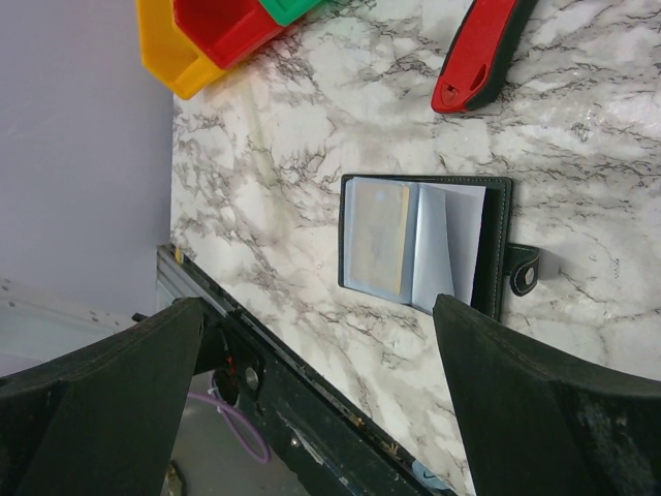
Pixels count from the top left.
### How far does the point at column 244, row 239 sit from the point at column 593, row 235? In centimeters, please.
39.7 centimeters

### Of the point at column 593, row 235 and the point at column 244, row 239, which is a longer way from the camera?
the point at column 244, row 239

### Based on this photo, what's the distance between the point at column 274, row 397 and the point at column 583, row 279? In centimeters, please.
39.0 centimeters

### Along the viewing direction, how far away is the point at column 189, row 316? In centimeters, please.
13.2 centimeters

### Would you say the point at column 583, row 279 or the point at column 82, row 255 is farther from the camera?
the point at column 82, row 255

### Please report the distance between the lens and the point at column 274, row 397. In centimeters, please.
50.8 centimeters

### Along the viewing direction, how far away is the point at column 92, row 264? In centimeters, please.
71.4 centimeters

